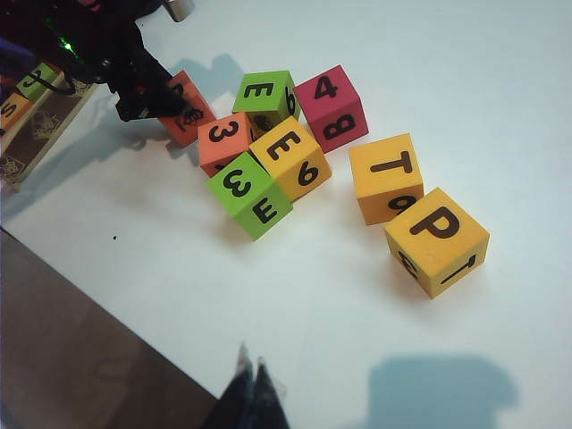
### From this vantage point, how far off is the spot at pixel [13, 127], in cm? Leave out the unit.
52.2

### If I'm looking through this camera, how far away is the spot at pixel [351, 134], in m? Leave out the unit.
0.397

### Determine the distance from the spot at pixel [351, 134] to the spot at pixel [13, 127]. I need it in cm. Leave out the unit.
43.4

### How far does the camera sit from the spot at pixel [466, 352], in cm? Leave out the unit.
28.8

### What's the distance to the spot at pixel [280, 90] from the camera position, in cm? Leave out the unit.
40.0

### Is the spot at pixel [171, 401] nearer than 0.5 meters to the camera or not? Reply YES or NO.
NO

